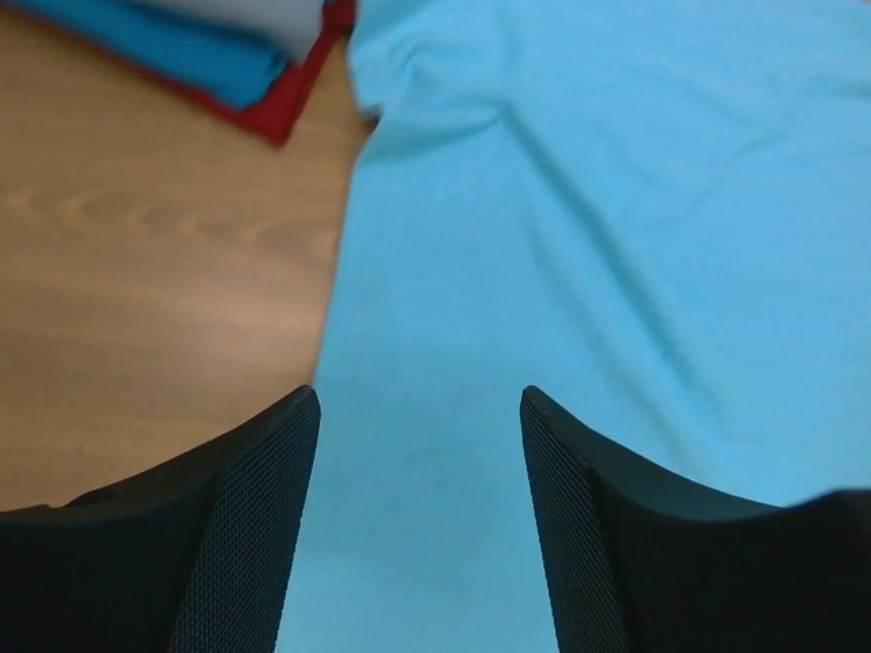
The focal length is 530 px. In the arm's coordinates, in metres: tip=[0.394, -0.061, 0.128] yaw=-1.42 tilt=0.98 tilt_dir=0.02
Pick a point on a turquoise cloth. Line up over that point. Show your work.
Turquoise cloth: pixel (609, 210)
Going straight down, the gripper lands at: (384, 392)
Gap right in the picture ≈ 0.116 m
Gap up in the picture ≈ 0.094 m
Picture right, in the arm's axes = (cos(yaw), sin(yaw)) = (cos(-1.42), sin(-1.42)) = (0.150, -0.989)
Picture up, in the arm's axes = (-sin(yaw), cos(yaw)) = (0.989, 0.150)
Move = gap right × picture right + gap up × picture up = 0.116 × (0.150, -0.989) + 0.094 × (0.989, 0.150) = (0.110, -0.101) m
New position = tip + move = (0.394, -0.061) + (0.110, -0.101) = (0.504, -0.162) m
Distance to move = √(0.110² + (-0.101)²) = 0.149 m
Lined up before the move (within 0.02 m)? 0.149 ≥ 0.02, so no
